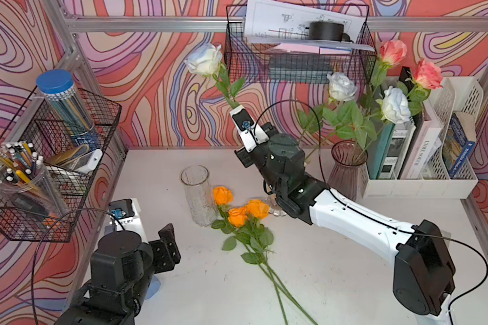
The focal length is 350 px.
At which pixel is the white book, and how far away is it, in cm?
(429, 135), 91.6 cm
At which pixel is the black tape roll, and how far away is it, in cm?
(326, 31), 83.5 cm
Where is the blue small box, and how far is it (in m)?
(457, 149), 1.030 m
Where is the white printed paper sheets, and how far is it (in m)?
(264, 19), 0.865 m
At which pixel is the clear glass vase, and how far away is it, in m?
(199, 192), 0.906 m
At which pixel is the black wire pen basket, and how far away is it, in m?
(44, 175), 0.669 m
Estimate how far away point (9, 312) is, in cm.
73.9
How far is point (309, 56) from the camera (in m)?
0.796
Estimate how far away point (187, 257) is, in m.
0.972
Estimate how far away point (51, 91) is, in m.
0.706
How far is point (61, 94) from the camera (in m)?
0.711
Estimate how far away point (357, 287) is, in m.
0.907
